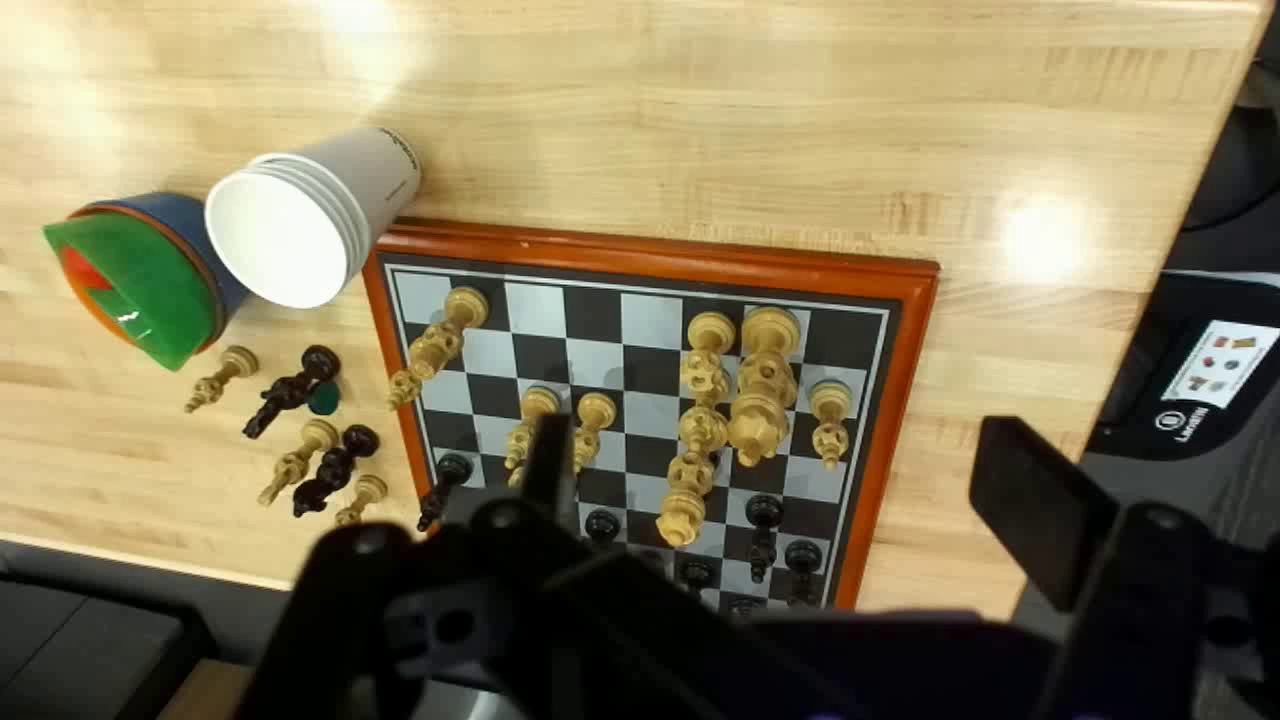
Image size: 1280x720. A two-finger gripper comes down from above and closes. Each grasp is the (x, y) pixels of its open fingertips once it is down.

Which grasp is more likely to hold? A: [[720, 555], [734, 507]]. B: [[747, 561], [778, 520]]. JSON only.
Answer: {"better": "B", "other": "misses"}

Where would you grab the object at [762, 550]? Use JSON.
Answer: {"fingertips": [[739, 544], [791, 541]]}

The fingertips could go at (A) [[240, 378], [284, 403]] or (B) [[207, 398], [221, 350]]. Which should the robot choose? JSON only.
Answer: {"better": "B", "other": "finger_hits_object"}

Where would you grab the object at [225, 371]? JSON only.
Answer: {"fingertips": [[200, 366], [246, 390]]}

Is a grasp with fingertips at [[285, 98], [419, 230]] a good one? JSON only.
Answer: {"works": false, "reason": "slips"}

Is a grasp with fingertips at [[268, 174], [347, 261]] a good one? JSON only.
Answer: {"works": false, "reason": "too_narrow"}

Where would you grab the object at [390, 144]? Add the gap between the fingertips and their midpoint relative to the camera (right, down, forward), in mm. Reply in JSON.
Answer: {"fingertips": [[246, 150], [366, 283]], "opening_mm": 90, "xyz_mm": [-183, -78, 404]}

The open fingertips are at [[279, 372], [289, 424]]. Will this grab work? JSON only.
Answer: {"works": true}

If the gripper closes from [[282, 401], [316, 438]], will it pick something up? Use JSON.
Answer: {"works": false, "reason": "finger_hits_object"}

